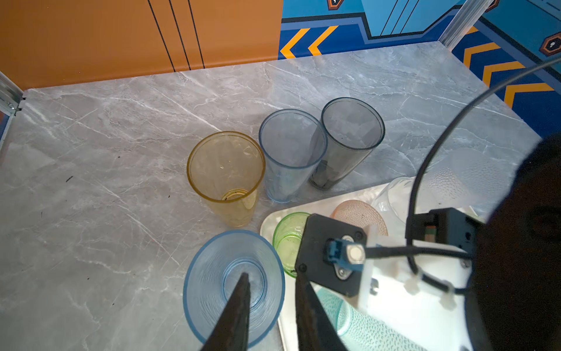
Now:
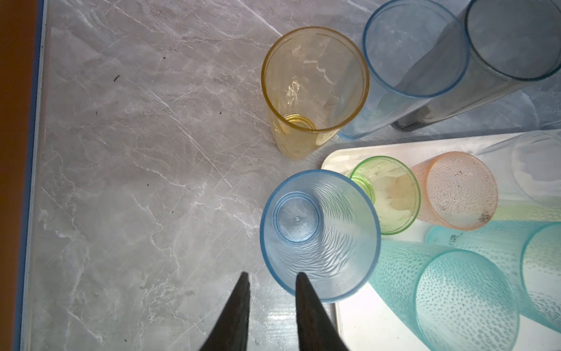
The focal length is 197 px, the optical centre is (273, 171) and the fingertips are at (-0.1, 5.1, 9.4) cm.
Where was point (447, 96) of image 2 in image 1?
[332, 163]
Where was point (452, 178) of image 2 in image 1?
[361, 221]
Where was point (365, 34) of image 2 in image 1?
[260, 133]
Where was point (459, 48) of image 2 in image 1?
[322, 135]
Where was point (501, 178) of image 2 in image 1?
[388, 215]
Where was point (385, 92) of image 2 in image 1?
[280, 167]
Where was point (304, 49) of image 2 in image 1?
[221, 146]
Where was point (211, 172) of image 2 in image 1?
[157, 252]
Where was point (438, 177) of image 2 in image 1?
[352, 221]
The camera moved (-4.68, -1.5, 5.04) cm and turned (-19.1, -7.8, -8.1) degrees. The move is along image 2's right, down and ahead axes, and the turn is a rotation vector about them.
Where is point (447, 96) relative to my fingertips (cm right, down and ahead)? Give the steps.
Same point in image 1: (332, 163)
Lens distortion: small
Without the rotation = (332, 163) rotated by (19.1, 7.8, 8.1) degrees = (374, 103)
Parallax in x = 374 − 447 = -73 px
Pixels from centre = 374 − 273 = 101 px
Depth = (focal length × move right − pixels from centre × move ahead) / parallax = (197 × (-4.68) − 101 × 5.04) / (-73) = (-921.96 − 509.04) / (-73) = -1431 / (-73) = 19.6 cm
Right of the camera ≈ 17.3 cm
Down from the camera ≈ -7.0 cm
From the fingertips = (right, down, depth) − fingertips = (17.3, -7.0, 19.6) − (-0.1, 5.1, 9.4) = (17.4, -12.1, 10.2) cm
Between the fingers? no
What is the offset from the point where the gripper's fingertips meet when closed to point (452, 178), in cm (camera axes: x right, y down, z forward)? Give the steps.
Same point in image 1: (361, 221)
Lens distortion: small
Without the rotation = (361, 221) rotated by (19.1, 7.8, 8.1) degrees = (387, 170)
Parallax in x = 387 − 452 = -65 px
Pixels from centre = 387 − 273 = 114 px
Depth = (focal length × move right − pixels from centre × move ahead) / parallax = (197 × (-4.68) − 114 × 5.04) / (-65) = (-921.96 − 574.56) / (-65) = -1496.52 / (-65) = 23.0 cm
Right of the camera = (x − centre x) × depth / focal length = (452 − 273) × 23.0 / 197 = 20.9 cm
Down from the camera = (y − centre y) × depth / focal length = (178 − 171) × 23.0 / 197 = 0.8 cm
From the fingertips = (right, down, depth) − fingertips = (20.9, 0.8, 23.0) − (-0.1, 5.1, 9.4) = (21.0, -4.3, 13.6) cm
Between the fingers? no
